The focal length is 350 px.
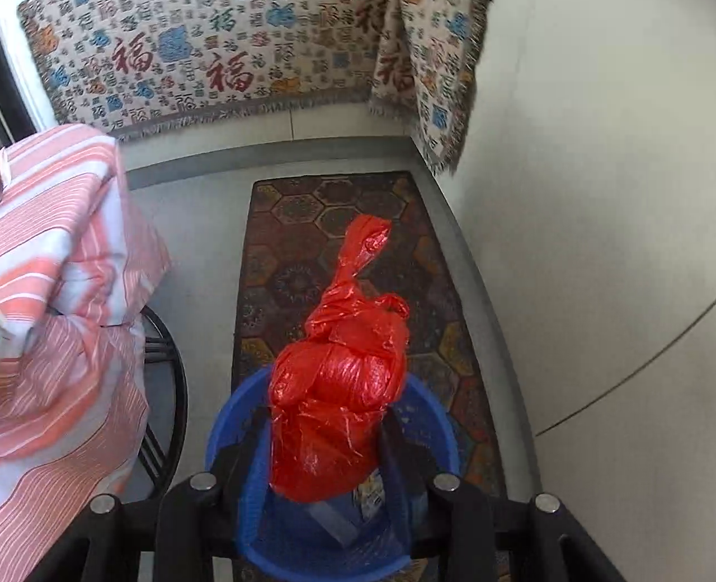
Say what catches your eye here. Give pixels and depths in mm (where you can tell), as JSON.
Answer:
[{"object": "knotted red plastic bag", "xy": [338, 385], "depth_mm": 102}, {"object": "dark rug", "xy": [306, 217], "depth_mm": 788}, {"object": "woven blanket", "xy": [217, 32]}, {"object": "table", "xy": [49, 385], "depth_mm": 174}, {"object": "blue round basket", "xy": [435, 425], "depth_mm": 312}, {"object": "wall", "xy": [609, 217], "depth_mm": 270}]

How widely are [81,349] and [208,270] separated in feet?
1.579

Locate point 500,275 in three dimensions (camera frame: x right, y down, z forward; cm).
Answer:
(22.8, -2.9, 51.7)

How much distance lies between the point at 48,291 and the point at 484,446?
0.600 metres

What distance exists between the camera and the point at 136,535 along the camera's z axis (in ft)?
0.158

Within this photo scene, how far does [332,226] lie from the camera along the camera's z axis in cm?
77.6

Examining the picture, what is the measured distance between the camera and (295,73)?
683mm

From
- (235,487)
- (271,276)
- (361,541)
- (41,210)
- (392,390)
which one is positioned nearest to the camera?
(235,487)

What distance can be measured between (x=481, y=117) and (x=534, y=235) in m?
0.230

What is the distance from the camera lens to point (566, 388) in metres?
0.351

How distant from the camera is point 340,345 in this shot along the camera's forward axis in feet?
0.360

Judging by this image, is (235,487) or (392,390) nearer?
(235,487)

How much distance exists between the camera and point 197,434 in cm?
49.6

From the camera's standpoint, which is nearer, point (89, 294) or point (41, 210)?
point (41, 210)

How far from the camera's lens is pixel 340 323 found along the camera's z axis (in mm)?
115

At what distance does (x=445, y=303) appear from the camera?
0.667 m

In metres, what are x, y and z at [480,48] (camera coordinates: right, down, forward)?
(0.208, -0.397, 0.431)

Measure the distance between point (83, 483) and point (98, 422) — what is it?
112 mm
